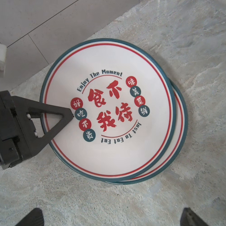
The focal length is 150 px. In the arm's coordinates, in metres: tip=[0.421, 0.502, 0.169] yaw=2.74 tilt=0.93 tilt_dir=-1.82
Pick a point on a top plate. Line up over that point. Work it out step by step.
Top plate: at (110, 110)
Where the gripper would land: (125, 212)
Error right in the picture: about -0.012 m
Error up in the picture: about 0.133 m
Picture right, in the arm's axes = (cos(yaw), sin(yaw)) = (cos(2.74), sin(2.74)) = (-0.920, 0.391)
Picture up, in the arm's axes = (-sin(yaw), cos(yaw)) = (-0.391, -0.920)
Move = error right * picture right + error up * picture up = -0.012 * (-0.920, 0.391) + 0.133 * (-0.391, -0.920) = (-0.041, -0.127) m
Target = tip + move = (0.421, 0.502) + (-0.041, -0.127) = (0.380, 0.375) m
Length of the move = sqrt((-0.041)^2 + (-0.127)^2) = 0.133 m
Already lined up (within 0.02 m)? 0.133 >= 0.02, so no
